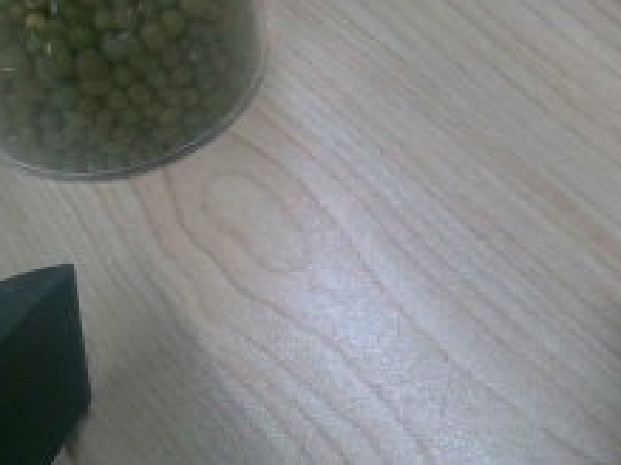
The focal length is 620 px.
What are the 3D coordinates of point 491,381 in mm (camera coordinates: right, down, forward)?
(23, 19, 78)

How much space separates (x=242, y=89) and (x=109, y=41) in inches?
1.00

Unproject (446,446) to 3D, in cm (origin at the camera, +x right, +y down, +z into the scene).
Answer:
(1.7, 2.6, 7.5)

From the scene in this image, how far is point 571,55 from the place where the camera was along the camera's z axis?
10.4 centimetres

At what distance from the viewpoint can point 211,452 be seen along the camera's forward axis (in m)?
0.075

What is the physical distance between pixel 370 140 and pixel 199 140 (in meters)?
0.026

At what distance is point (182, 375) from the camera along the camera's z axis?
0.263ft

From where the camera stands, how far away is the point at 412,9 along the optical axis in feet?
0.362

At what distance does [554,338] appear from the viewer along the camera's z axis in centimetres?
8.1

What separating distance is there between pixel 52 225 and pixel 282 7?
55 mm

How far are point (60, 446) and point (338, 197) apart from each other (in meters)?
0.049

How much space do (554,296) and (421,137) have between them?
0.031 metres

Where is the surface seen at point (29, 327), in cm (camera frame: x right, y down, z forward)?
(-2.9, 1.0, 6.3)

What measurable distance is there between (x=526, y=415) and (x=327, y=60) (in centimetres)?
6.4

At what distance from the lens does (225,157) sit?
0.315ft

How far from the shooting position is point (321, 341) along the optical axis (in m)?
0.082

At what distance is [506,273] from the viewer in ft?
0.281

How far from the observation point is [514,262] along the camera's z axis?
0.283ft
